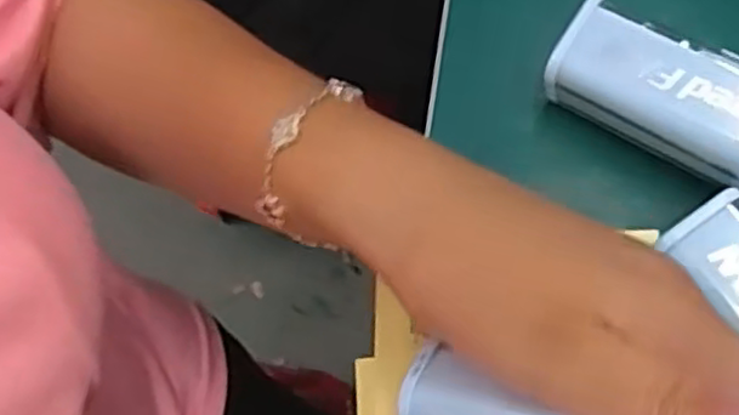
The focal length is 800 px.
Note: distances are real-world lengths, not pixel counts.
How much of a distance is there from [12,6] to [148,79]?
0.05 metres

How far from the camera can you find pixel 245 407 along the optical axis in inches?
19.31

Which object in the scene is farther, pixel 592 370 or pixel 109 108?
pixel 109 108

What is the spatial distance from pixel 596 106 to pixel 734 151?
0.171 ft

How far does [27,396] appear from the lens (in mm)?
241

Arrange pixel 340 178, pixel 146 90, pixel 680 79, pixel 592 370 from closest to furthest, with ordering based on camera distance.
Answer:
pixel 592 370 → pixel 340 178 → pixel 680 79 → pixel 146 90

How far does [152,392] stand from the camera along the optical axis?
1.304 feet

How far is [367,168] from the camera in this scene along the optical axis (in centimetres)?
22.2

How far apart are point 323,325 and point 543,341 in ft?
2.92

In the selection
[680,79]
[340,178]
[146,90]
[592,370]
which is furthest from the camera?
[146,90]

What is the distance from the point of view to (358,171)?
8.73 inches

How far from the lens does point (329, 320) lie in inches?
41.37

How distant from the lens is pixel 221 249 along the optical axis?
1083 millimetres

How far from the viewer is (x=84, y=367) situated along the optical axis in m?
0.26

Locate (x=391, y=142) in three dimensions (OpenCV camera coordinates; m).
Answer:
(0.007, -0.018, 0.230)

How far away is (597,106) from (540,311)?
4.92 inches

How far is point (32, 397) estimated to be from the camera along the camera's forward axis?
24.2cm

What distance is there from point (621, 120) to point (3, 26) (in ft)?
0.71

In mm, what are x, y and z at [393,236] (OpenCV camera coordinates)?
(7, 7, 205)

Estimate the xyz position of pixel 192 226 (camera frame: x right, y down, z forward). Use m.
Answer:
(-0.224, 0.027, 1.089)

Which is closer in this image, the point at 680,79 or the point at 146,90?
the point at 680,79

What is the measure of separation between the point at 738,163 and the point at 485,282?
118 mm

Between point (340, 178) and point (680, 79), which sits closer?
point (340, 178)
